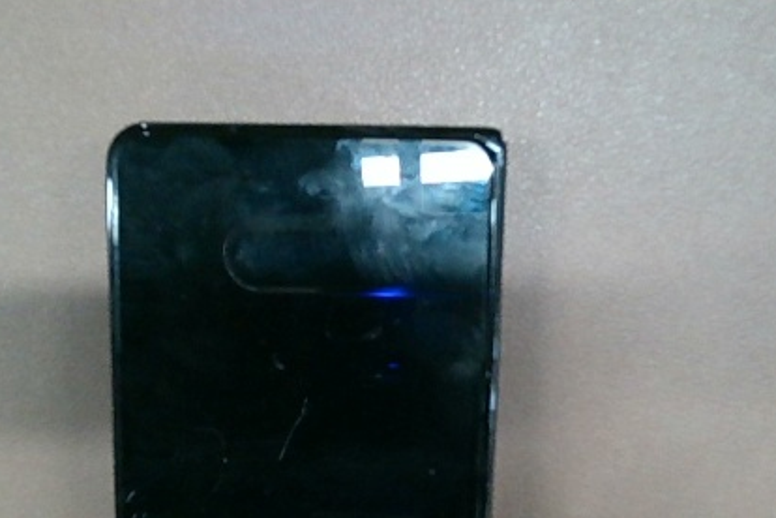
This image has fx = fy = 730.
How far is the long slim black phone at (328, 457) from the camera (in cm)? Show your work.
True span ~ 6.5 cm
Edges: (117, 457), (490, 457)
Span in the image = 490 - 117 = 373 px
Depth = focal length * true span / span in the image = 730 * 6.5 / 373 = 12.7 cm
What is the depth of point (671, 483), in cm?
14.6
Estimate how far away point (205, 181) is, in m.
0.118
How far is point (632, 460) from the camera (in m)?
0.146
